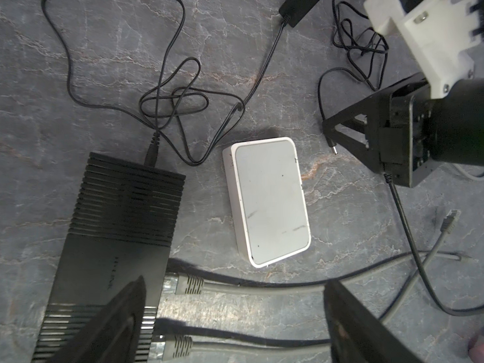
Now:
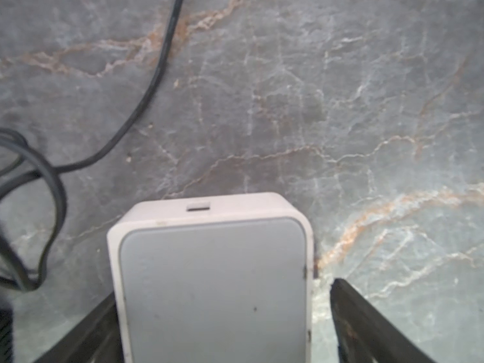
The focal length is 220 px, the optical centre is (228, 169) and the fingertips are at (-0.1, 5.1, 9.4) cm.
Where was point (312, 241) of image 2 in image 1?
[296, 149]
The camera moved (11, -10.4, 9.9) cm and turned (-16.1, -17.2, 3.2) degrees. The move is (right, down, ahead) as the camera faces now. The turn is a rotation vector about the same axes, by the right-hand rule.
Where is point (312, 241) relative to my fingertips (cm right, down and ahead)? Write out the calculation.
Match in image 1: (296, 149)
Lens distortion: small
Corrected for the turn = (296, 149) rotated by (16.1, 17.2, -3.2) degrees = (385, 67)
Shift in y = 67 - 241 = -174 px
Pixels from centre = 67 - 169 = -102 px
Depth = (focal length × move down - pixels from centre × move ahead) / shift = (220 × (-10.4) - (-102) × 9.9) / (-174) = (-2288 - (-1009.8)) / (-174) = -1278.2 / (-174) = 7.3 cm
Right of the camera ≈ 2.8 cm
Down from the camera ≈ 2.2 cm
Offset = (right, down, depth) - fingertips = (2.8, 2.2, 7.3) - (-0.1, 5.1, 9.4) = (2.9, -2.9, -2.1) cm
Is that point where the fingertips would close? no
